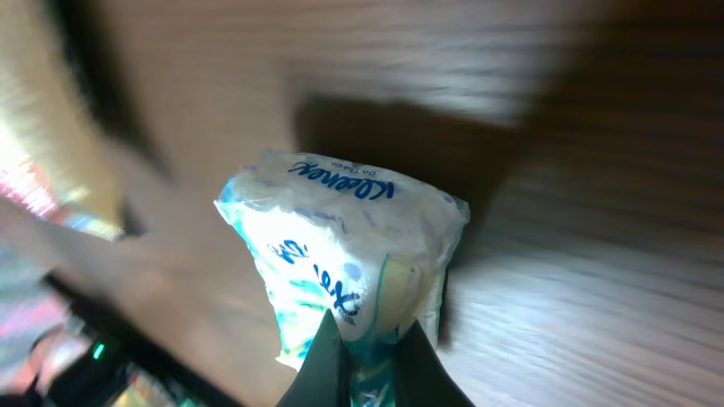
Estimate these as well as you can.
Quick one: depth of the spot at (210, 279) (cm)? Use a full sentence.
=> Relative to the camera, the spot at (210, 279) sits at a depth of 19.5 centimetres.
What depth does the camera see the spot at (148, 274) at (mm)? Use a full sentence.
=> Along the camera's viewing axis, the spot at (148, 274) is 256 millimetres out.
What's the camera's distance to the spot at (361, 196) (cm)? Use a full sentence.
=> The distance between the lens and the spot at (361, 196) is 7.6 centimetres.
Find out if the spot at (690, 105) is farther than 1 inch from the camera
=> yes
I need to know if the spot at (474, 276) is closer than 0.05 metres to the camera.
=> no
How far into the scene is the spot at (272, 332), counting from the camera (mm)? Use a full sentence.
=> The z-distance from the camera to the spot at (272, 332) is 192 millimetres.
